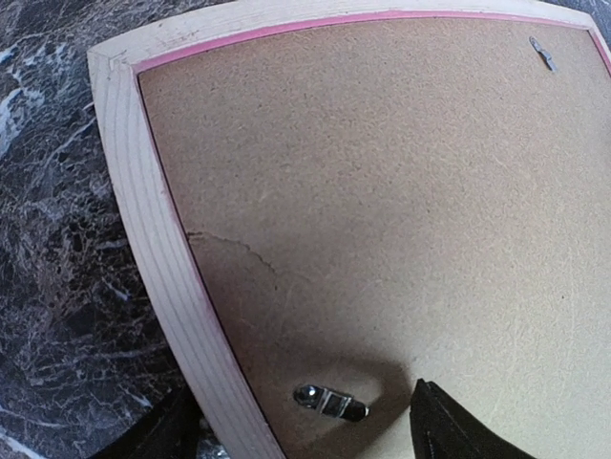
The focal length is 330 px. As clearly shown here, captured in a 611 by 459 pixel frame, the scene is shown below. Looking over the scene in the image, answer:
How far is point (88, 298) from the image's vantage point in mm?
92

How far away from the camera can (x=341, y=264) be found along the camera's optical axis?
0.343 feet

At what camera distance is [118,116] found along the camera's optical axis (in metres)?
0.094

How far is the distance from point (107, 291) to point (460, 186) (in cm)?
13.2

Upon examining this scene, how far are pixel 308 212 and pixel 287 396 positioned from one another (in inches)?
2.37

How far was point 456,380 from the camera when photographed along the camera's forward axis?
0.352ft

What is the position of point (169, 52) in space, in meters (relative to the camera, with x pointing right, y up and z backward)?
(-0.045, 0.063, -0.099)

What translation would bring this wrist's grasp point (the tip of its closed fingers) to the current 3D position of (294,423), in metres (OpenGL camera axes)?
(-0.003, -0.010, -0.004)

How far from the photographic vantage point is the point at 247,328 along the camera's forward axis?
9.8 cm

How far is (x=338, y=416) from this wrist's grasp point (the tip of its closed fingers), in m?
0.016

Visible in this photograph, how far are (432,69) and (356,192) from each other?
0.069 m

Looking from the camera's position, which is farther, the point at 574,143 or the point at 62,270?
the point at 574,143

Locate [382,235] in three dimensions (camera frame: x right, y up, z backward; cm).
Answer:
(2.9, -0.2, -10.8)

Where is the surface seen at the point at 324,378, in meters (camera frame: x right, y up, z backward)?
(0.009, -0.048, -0.100)

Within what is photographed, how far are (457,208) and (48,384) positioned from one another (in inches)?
6.55

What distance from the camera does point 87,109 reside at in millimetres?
95

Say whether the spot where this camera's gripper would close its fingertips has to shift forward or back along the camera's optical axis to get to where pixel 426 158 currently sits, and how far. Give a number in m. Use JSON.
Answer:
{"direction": "forward", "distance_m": 0.022}

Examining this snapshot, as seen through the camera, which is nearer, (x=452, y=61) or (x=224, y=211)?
(x=224, y=211)

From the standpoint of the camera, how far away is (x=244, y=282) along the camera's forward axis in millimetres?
99

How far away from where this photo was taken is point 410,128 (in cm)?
11.4

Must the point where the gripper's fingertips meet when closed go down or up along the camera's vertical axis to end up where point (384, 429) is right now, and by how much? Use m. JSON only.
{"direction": "down", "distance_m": 0.018}

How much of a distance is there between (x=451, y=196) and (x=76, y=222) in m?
0.134

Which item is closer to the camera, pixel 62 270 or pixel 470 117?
pixel 62 270

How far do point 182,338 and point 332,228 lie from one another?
0.191ft

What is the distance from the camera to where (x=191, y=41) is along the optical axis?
0.330 feet
